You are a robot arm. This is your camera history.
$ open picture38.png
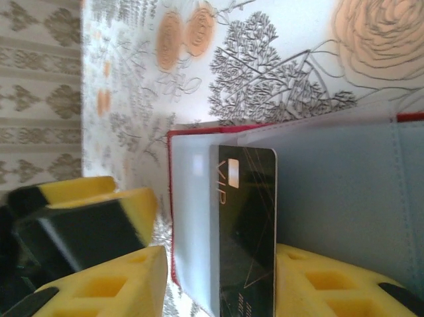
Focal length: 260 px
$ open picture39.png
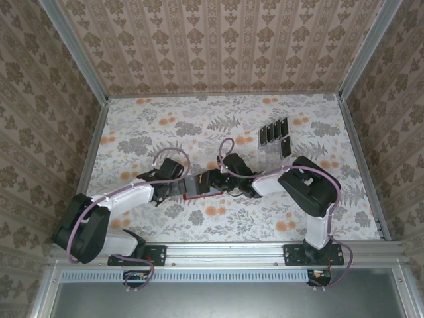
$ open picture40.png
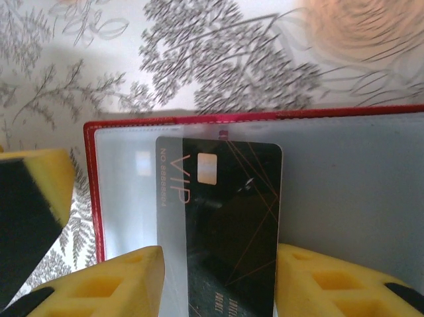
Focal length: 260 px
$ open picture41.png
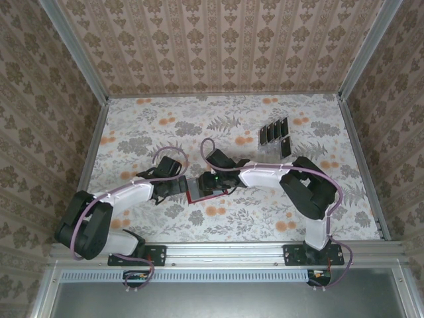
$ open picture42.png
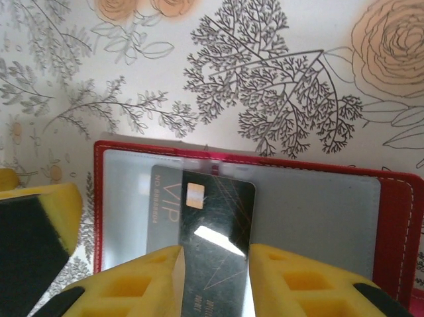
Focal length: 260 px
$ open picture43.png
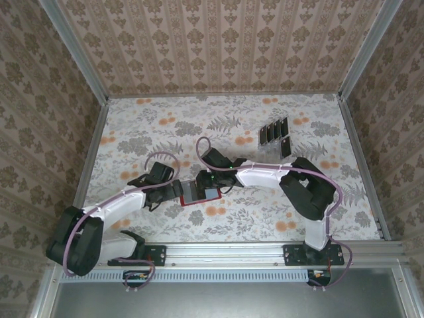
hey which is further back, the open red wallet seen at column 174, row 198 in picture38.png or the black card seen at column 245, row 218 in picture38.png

The open red wallet.

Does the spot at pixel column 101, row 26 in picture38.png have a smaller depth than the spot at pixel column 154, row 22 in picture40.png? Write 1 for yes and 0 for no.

0

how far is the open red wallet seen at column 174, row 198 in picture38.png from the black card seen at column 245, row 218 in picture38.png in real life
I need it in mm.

Approx. 83 mm.

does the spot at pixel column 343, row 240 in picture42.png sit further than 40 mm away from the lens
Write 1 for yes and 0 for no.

1

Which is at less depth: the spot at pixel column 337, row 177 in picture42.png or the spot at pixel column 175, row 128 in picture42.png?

The spot at pixel column 337, row 177 in picture42.png.

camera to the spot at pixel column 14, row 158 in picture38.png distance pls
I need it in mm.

Approx. 493 mm.

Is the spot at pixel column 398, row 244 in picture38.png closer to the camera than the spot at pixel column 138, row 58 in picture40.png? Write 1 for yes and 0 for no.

1

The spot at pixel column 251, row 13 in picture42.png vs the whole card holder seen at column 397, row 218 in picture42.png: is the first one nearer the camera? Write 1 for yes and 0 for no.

0

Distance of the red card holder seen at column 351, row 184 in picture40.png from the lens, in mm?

Approx. 81 mm.

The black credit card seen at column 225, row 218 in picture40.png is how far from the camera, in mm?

Approx. 94 mm.

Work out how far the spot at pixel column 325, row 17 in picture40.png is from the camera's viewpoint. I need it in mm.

Approx. 83 mm.

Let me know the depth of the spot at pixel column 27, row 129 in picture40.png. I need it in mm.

Approx. 173 mm.

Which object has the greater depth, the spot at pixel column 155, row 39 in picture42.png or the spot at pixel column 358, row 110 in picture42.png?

The spot at pixel column 155, row 39 in picture42.png.

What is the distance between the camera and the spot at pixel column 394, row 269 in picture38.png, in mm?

Approx. 71 mm.

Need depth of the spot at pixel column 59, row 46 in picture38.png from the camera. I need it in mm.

Approx. 496 mm.

